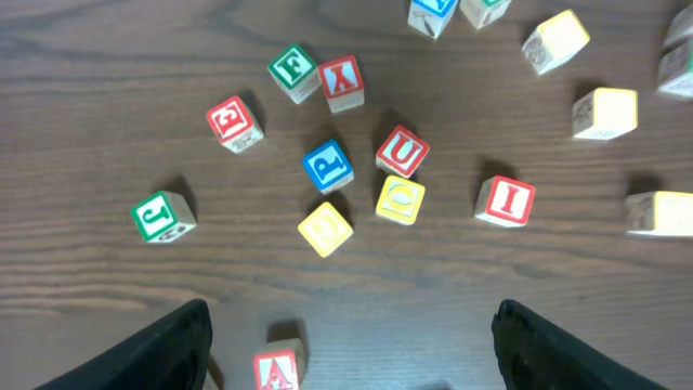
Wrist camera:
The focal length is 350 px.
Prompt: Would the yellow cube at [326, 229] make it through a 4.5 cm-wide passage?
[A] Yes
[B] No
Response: [A]

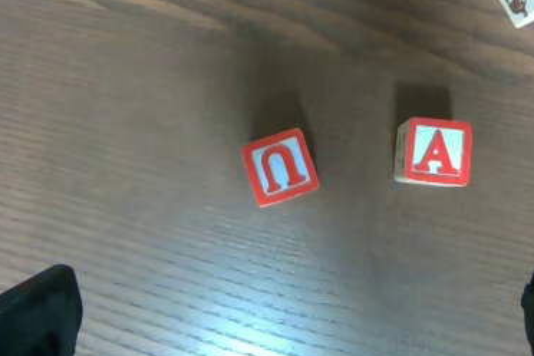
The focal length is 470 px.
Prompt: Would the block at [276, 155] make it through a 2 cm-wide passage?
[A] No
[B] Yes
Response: [A]

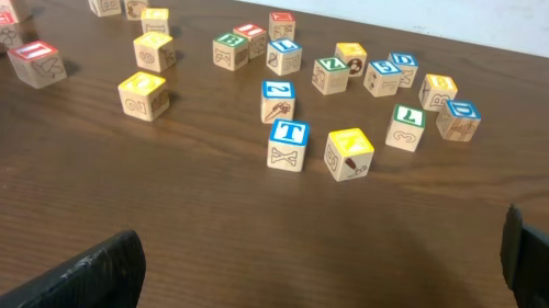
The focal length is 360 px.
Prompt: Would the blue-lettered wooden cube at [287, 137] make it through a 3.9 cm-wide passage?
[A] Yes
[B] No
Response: [A]

